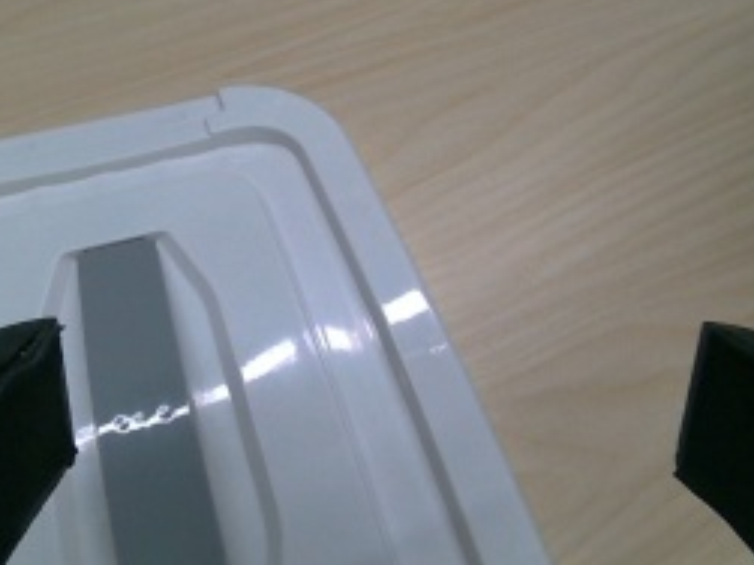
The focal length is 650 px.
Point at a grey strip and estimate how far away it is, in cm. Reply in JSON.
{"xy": [172, 560], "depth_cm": 16.6}
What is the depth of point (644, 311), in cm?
20.8
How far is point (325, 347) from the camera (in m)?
0.197
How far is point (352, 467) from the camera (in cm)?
18.0
